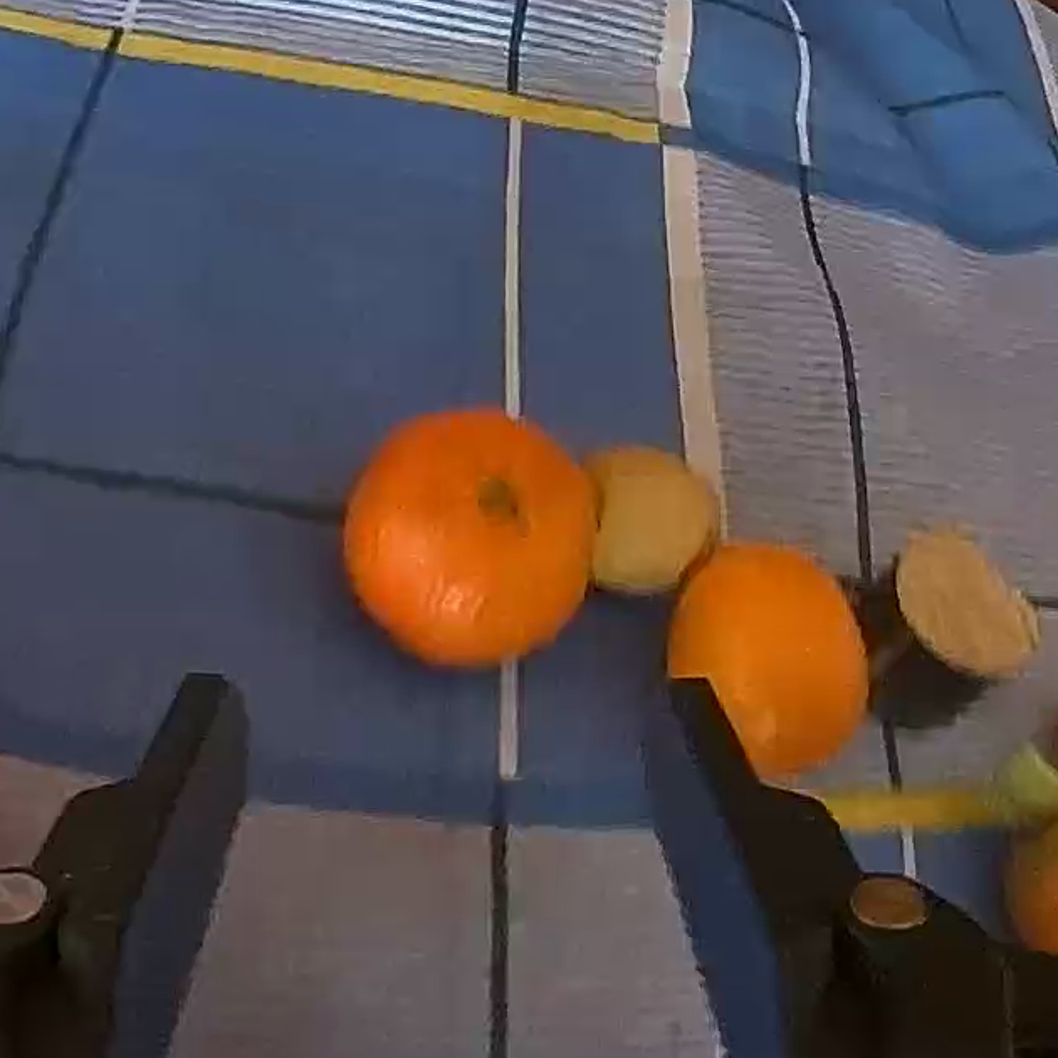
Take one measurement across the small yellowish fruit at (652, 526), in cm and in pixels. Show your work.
Physical size ≈ 2.5 cm
Opposite edges: (649, 449), (656, 593)
Size in pixels = √((656 − 649)² + (593 − 449)²) = 144 px
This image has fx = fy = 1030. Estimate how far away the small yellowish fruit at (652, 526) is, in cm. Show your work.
Depth = focal length × physical size / size in pixels = 1030 × 2.5 / 144 = 17.9 cm
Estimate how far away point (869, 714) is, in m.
0.18
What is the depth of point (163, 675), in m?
0.15
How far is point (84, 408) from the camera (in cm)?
17.3
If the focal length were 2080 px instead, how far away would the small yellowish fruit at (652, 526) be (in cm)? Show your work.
Depth = focal length × physical size / size in pixels = 2080 × 2.5 / 144 = 36.1 cm
